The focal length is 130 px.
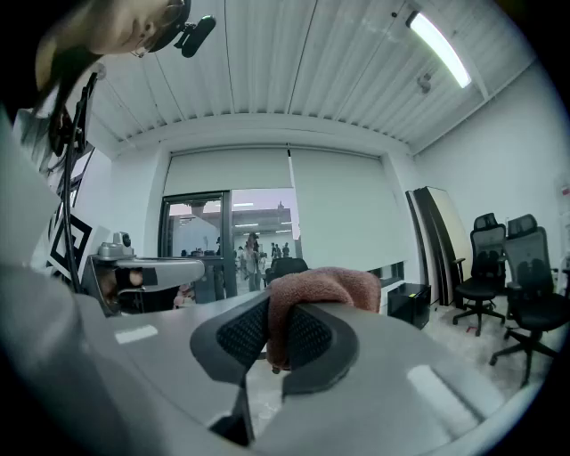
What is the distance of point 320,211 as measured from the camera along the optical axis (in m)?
1.672

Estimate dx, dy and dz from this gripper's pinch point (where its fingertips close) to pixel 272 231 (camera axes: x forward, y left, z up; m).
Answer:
(1.513, 0.138, -0.034)

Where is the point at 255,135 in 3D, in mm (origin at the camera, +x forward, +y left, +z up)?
(1613, 391, 1198)

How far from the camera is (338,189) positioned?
1788mm

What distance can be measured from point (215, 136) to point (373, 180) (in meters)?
2.500

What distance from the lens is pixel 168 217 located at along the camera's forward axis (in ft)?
4.861

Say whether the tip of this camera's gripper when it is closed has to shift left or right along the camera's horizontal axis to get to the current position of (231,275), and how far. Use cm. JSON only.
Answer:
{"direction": "left", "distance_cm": 59.5}

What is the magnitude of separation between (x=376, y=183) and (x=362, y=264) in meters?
1.373

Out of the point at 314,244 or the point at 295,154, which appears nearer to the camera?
the point at 314,244

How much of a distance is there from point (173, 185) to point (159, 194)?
0.708 ft

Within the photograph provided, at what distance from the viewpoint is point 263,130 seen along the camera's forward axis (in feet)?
5.070

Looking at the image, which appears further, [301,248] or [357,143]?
[357,143]

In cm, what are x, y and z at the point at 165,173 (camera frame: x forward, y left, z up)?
(144.8, 166.2, 71.0)

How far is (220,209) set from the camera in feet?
5.140

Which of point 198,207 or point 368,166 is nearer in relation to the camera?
point 198,207

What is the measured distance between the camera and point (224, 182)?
1584 millimetres

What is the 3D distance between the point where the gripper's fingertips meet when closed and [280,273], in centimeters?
131.9

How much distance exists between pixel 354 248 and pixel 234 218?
5.213 feet

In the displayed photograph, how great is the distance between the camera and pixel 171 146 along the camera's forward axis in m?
1.430

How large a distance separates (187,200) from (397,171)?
3359mm

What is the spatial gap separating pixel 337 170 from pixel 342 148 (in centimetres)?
48.6

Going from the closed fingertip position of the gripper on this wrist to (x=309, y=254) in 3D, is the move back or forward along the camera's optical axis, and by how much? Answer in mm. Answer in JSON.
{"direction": "forward", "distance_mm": 1430}

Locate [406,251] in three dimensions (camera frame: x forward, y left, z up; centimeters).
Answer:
(173.5, -201.9, -45.7)

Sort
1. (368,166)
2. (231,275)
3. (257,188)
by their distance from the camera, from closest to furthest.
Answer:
(231,275) < (257,188) < (368,166)

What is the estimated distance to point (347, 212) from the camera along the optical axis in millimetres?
1728

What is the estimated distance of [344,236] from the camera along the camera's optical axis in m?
1.643

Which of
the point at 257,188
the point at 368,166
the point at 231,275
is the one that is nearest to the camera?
the point at 231,275
